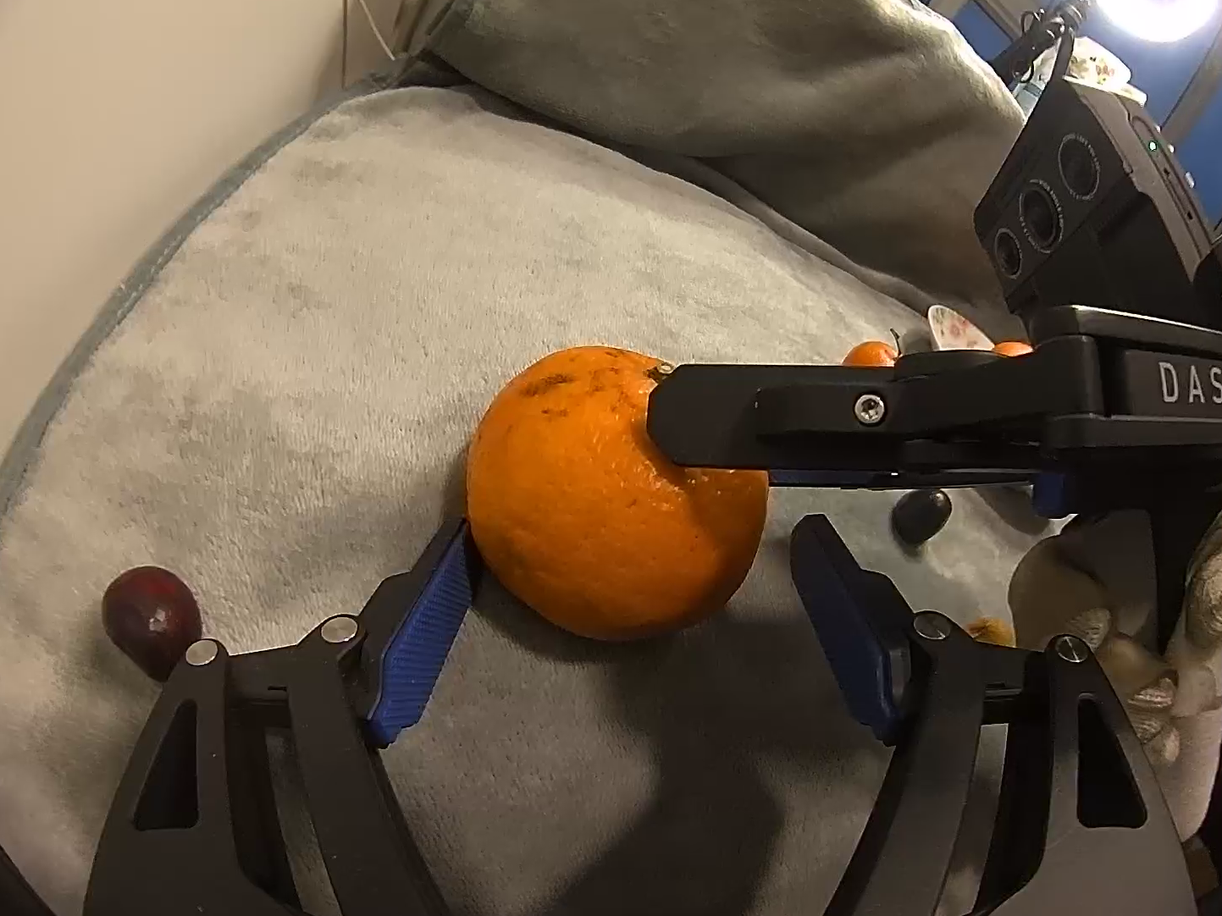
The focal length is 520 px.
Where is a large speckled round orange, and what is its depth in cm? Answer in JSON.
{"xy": [617, 543], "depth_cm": 9.1}
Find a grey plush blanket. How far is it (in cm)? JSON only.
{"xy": [260, 424], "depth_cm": 10.5}
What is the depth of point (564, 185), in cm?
24.4
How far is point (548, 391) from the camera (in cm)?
10.3
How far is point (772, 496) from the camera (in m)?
0.175
